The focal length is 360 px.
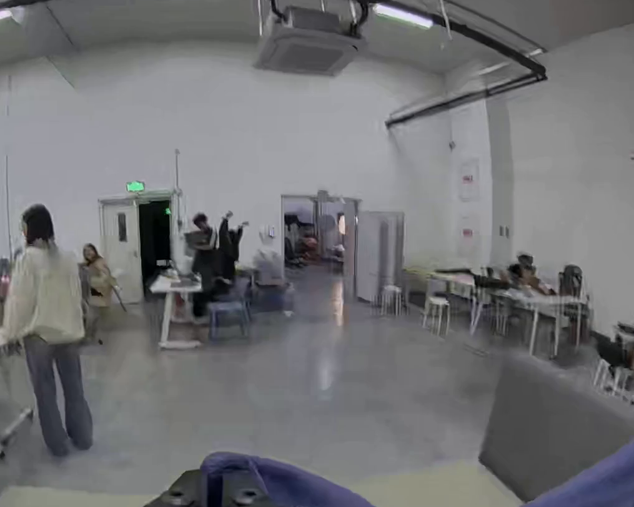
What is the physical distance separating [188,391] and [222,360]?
843 mm

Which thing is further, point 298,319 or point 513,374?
point 298,319

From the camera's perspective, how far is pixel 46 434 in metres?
1.515

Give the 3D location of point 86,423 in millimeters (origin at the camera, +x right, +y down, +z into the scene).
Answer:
(-1432, 1072, 1737)

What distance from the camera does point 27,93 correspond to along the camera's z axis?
5012 millimetres

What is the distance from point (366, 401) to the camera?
9.713ft

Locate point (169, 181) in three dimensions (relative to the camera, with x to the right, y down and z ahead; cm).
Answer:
(-265.4, -142.2, 618.9)

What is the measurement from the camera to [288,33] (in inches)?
123.31

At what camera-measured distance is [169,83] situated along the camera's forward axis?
6057mm

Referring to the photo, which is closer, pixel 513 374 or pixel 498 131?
pixel 513 374

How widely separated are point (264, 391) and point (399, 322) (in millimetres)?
3361

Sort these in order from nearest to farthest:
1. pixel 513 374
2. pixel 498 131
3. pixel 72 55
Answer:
pixel 513 374 → pixel 72 55 → pixel 498 131

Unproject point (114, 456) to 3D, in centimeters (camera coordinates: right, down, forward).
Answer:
(-123.0, 128.2, 172.5)

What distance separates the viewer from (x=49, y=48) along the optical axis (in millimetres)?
4139

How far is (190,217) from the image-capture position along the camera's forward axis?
250.25 inches

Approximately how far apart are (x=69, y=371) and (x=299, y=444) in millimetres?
1629

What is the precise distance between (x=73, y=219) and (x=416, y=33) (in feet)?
24.672

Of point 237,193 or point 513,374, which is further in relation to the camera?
point 237,193

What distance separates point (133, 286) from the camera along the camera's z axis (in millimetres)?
6124

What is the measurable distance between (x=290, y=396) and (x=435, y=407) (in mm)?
1312

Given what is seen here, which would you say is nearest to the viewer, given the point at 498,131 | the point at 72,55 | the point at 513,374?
the point at 513,374

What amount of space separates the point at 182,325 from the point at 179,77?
4777mm

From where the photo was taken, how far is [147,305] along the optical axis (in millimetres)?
6022
